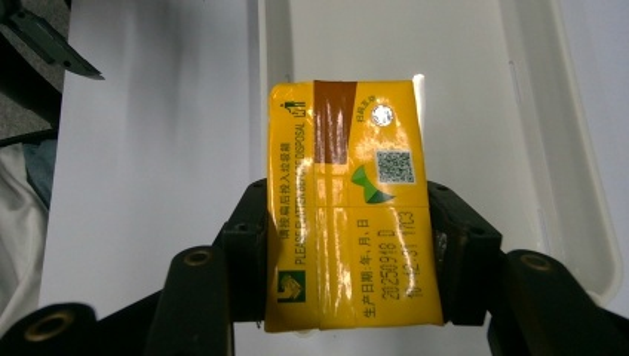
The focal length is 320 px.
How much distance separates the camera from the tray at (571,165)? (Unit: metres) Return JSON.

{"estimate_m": 0.207}

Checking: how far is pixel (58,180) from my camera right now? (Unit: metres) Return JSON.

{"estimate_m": 0.245}

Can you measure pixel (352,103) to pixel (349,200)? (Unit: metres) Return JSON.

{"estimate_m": 0.026}

